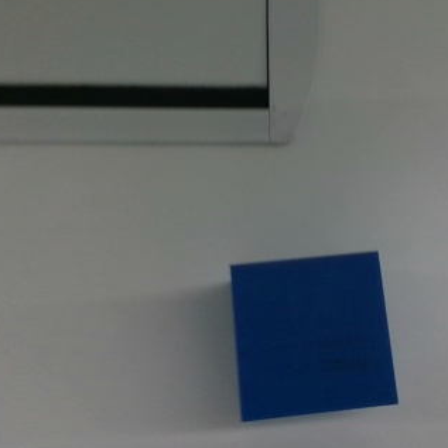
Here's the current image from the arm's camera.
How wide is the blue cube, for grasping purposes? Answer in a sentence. The physical width of the blue cube comes out to 46 mm.
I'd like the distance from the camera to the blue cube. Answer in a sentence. The camera sees the blue cube at a depth of 197 mm.
